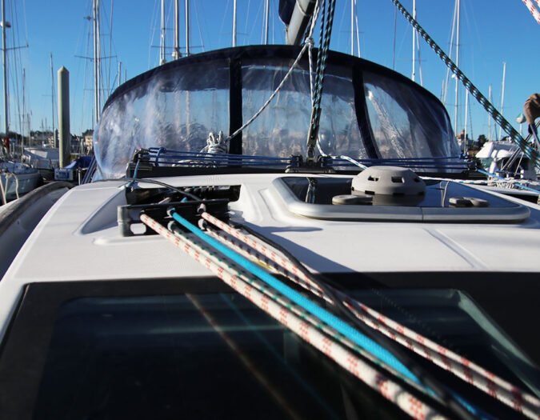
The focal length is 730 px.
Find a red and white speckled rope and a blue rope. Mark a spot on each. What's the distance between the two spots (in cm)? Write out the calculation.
Red and white speckled rope: pixel (302, 327), depth ≈ 116.2 cm
Blue rope: pixel (302, 301), depth ≈ 121.0 cm
Difference across the image ≈ 3.6 cm
Depth difference = 121.0 − 116.2 = 4.8 cm
Distance = √(difference across the image² + depth difference²) = √(3.6² + 4.8²) = 6.0 cm
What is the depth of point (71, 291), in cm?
130.1
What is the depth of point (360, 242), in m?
1.461
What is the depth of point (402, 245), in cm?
145.0
